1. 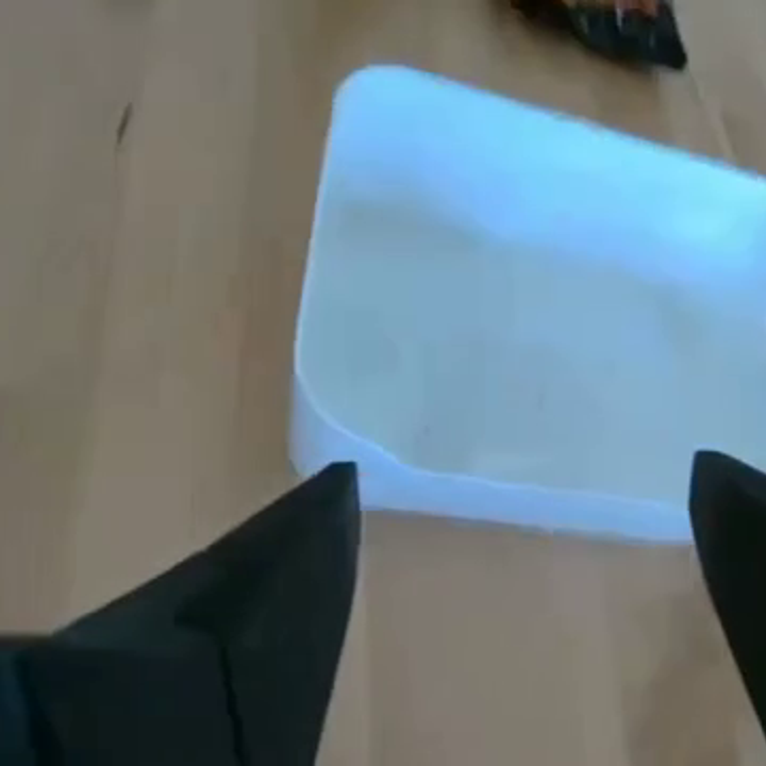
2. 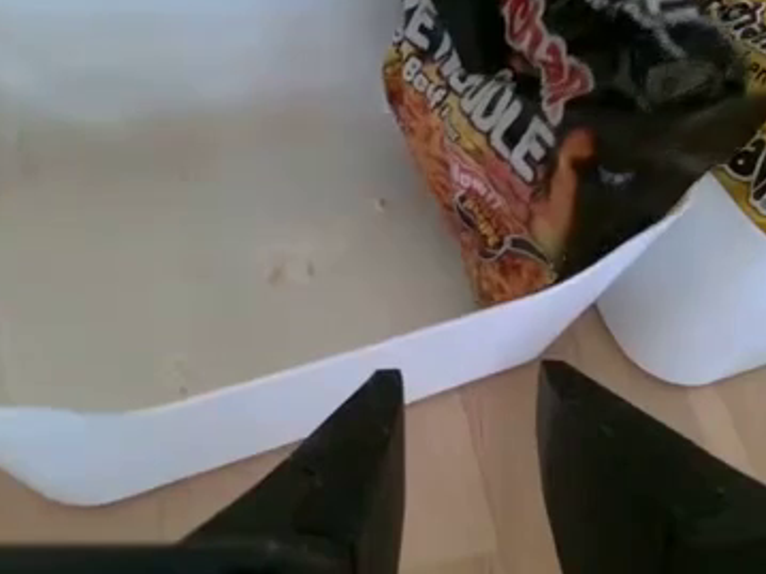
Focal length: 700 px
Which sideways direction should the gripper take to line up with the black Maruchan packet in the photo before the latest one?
right

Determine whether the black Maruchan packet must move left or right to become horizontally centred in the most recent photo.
left

